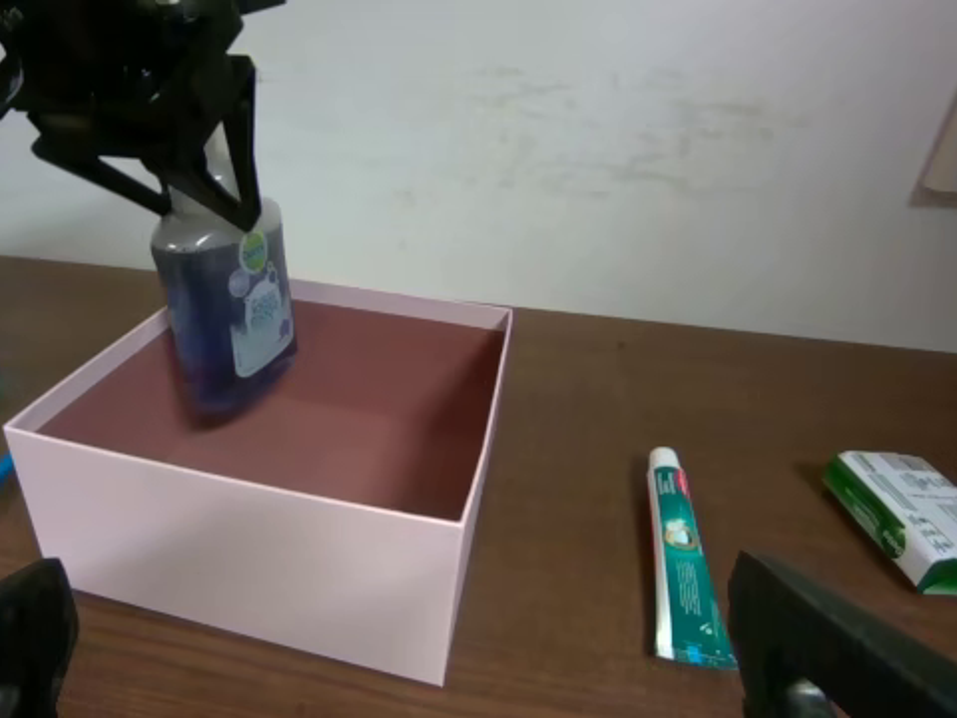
[request] Break down the path from the hand to the toothpaste tube at pixel [694, 641] into its three gripper-frame parts. Use a full sentence.
[reply] Getting the fingertips onto the toothpaste tube at pixel [694, 641] requires moving 13.6 centimetres right, 16.1 centimetres down and 13.5 centimetres forward.
[request] How far left or right of the fingertips is the green packet at pixel [952, 547]? Use a full sentence.
[reply] The left/right gap between the gripper fingers and the green packet at pixel [952, 547] measures 27.8 centimetres right.
[request] Given the gripper's current pointing direction, how far ahead of the fingertips is the green packet at pixel [952, 547]? Use a full sentence.
[reply] The remaining forward travel before the fingers are even with the green packet at pixel [952, 547] is 17.8 centimetres.
